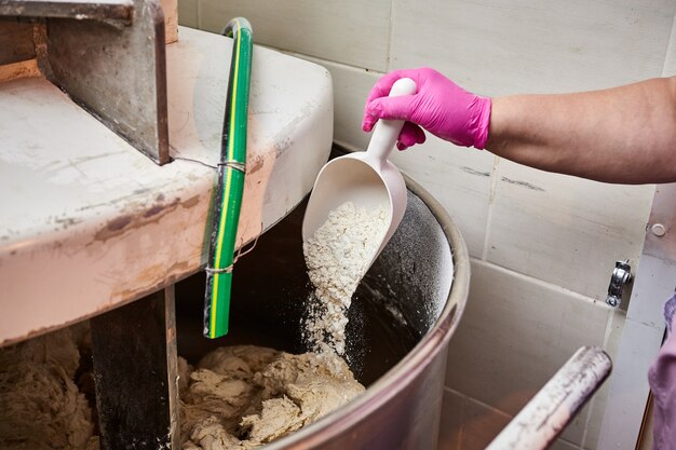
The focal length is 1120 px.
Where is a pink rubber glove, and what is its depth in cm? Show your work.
Location: (430, 109)
Opposite edges: (368, 97), (489, 121)
Size in pixels = √((489 - 368)² + (121 - 97)²) = 123 px
Physical size ≈ 15.8 cm
Distance = focal length × physical size / size in pixels = 1120 × 15.8 / 123 = 143.9 cm
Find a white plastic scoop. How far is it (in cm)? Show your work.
Location: (363, 179)
Opposite edges: (307, 240), (415, 84)
Size in pixels = √((415 - 307)² + (240 - 84)²) = 190 px
Physical size ≈ 25.4 cm
Distance = focal length × physical size / size in pixels = 1120 × 25.4 / 190 = 149.7 cm
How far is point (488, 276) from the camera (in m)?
1.79
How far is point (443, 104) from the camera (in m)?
1.43
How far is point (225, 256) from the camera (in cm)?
126.5
